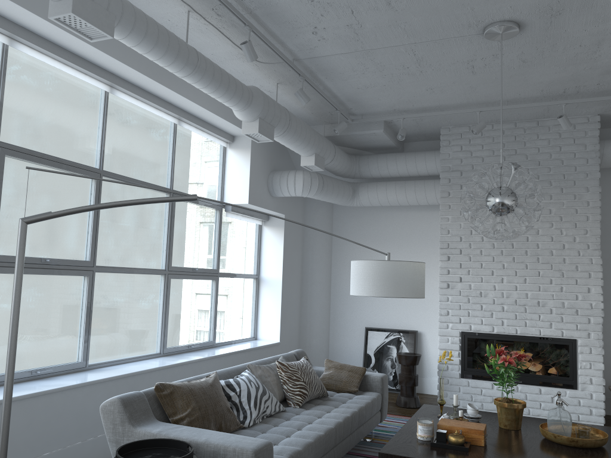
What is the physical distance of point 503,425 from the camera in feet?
11.6

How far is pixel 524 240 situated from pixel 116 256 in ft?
62.0

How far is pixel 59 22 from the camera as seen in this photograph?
2807 millimetres

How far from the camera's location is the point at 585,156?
5.64 meters

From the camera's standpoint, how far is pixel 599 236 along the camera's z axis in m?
5.52

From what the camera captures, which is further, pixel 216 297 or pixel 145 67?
pixel 216 297

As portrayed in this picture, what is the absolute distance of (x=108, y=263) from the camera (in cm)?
2037

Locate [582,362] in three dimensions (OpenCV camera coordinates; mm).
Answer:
(2850, 1374, 5453)

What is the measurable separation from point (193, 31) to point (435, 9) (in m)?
1.82

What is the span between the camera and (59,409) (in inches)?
136

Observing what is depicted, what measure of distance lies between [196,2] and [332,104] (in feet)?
6.80

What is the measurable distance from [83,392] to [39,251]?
16822mm

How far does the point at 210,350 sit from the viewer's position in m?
5.47

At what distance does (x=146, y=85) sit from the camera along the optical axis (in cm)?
446

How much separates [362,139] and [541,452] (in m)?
4.20

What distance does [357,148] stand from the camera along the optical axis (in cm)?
690

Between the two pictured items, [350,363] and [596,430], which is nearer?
[596,430]

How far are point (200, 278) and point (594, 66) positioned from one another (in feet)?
13.5

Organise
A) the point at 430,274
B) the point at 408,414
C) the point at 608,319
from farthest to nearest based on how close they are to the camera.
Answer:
the point at 430,274 → the point at 608,319 → the point at 408,414

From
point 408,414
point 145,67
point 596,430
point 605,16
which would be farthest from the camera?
point 408,414

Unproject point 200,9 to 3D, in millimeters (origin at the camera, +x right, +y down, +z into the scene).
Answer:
(-740, -1554, 3740)

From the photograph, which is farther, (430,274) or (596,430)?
(430,274)

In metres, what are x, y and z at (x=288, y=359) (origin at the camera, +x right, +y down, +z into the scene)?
(-0.15, 1.17, 4.73)
